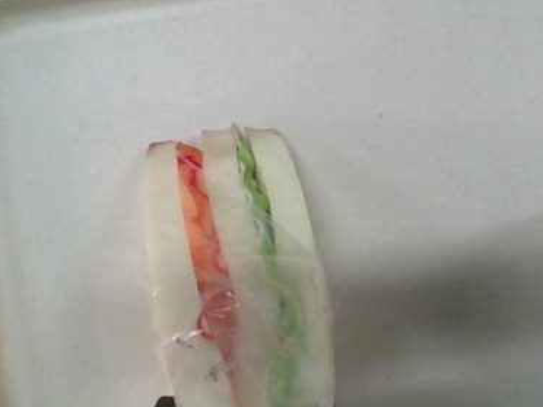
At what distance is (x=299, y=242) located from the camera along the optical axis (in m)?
0.15

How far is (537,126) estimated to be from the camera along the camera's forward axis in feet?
0.68

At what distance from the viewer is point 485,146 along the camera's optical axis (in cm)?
20.6

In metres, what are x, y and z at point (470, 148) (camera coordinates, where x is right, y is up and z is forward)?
(0.073, 0.020, 0.206)

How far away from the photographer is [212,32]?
206mm

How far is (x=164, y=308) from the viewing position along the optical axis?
137 mm

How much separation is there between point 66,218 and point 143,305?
0.04 m

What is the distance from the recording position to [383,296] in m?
0.21

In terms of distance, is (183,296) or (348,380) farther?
(348,380)

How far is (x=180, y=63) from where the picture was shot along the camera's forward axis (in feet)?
0.68

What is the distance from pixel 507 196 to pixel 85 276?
157 millimetres

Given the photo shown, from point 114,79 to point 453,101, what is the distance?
123 mm

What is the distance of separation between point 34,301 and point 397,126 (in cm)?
14.7

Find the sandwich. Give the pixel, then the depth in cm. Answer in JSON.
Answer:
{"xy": [232, 327], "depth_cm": 13.0}

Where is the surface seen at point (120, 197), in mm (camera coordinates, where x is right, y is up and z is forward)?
(-54, 2, 206)

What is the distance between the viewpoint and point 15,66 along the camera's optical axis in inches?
8.09
